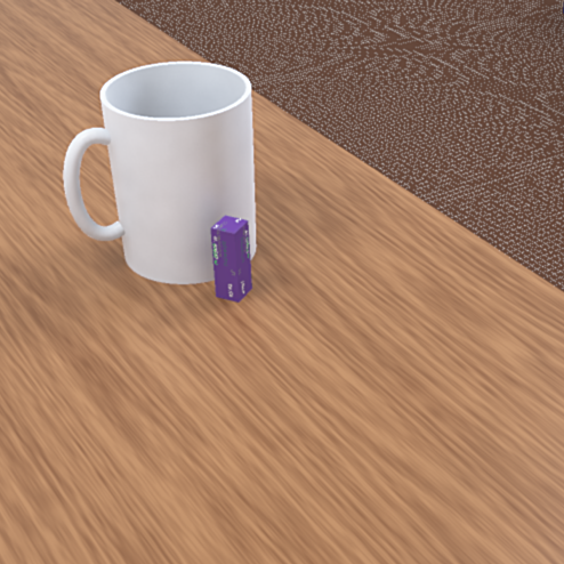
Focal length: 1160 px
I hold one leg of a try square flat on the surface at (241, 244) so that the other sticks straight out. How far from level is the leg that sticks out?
roughly 0 degrees
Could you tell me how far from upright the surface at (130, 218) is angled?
roughly 2 degrees
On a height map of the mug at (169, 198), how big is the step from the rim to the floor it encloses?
roughly 5in
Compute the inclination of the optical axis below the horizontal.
roughly 32 degrees
